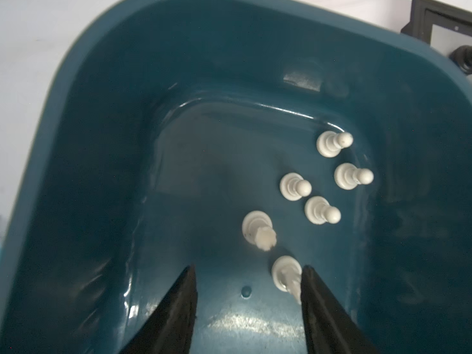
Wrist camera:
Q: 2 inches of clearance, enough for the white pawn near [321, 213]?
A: Yes
